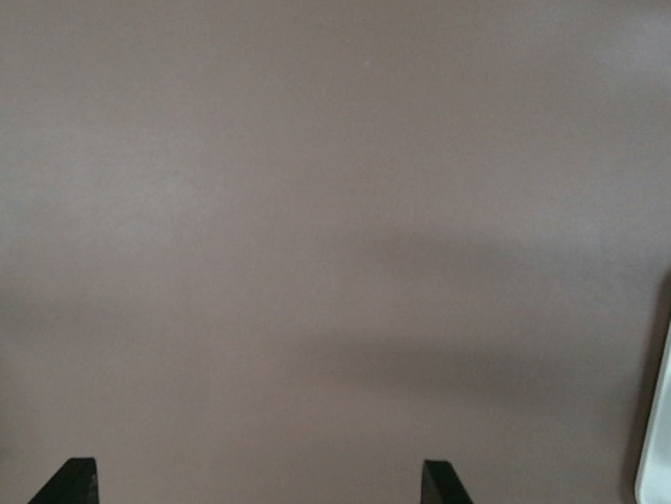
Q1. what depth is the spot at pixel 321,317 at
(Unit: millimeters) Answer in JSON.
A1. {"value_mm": 433}

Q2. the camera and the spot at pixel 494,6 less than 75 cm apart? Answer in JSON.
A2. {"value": true}

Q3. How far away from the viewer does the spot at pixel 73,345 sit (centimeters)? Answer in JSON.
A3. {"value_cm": 42.2}

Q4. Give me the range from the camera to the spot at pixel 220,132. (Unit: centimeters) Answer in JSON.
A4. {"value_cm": 42.2}

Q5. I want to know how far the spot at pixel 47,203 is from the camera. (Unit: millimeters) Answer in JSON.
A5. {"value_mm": 416}

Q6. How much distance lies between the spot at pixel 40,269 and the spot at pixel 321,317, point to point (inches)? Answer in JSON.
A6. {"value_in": 8.9}

